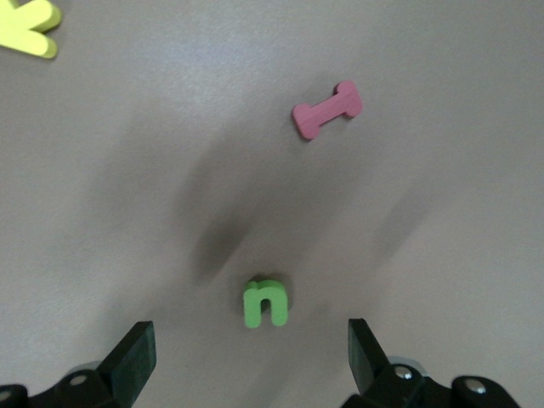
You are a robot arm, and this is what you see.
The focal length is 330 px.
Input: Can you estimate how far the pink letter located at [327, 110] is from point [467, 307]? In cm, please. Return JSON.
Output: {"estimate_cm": 15}
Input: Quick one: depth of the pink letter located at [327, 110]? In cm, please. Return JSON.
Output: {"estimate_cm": 15}
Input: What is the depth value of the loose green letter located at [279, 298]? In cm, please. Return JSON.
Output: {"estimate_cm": 17}
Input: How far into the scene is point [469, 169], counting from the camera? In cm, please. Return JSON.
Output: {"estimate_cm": 18}
